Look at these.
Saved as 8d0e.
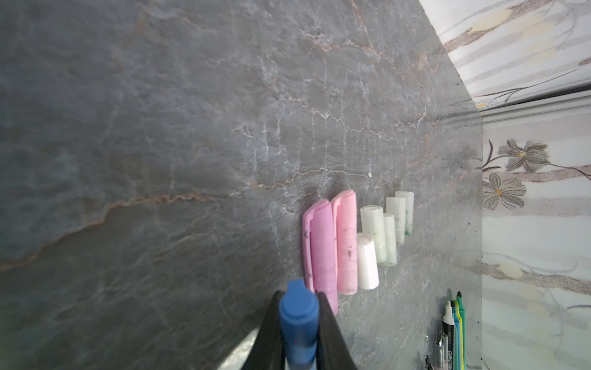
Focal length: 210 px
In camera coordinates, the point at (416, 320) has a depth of 22.7 centimeters.
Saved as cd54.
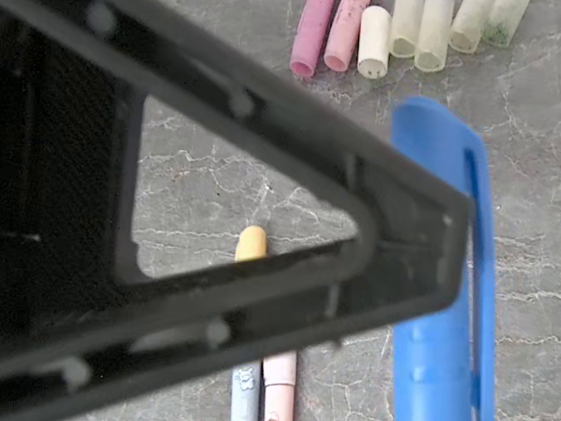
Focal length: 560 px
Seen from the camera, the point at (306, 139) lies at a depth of 7.8 centimeters.
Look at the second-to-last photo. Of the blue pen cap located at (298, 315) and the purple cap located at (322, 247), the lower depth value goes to the blue pen cap.
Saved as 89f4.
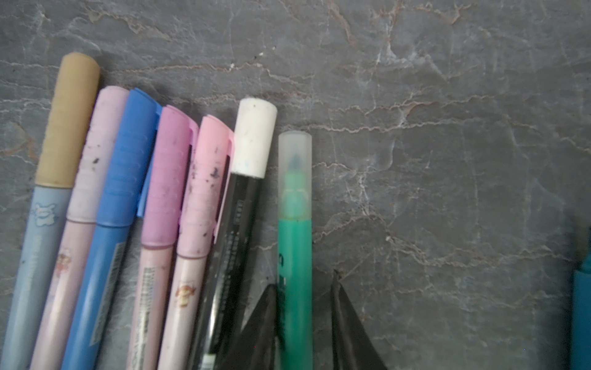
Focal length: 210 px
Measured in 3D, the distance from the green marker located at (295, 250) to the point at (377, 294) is 4.6 centimeters.
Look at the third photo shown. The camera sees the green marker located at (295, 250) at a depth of 8.4 centimeters.
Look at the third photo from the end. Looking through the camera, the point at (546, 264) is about 52.7 centimeters away.
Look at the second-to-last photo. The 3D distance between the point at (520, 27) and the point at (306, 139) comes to 23.1 centimeters.
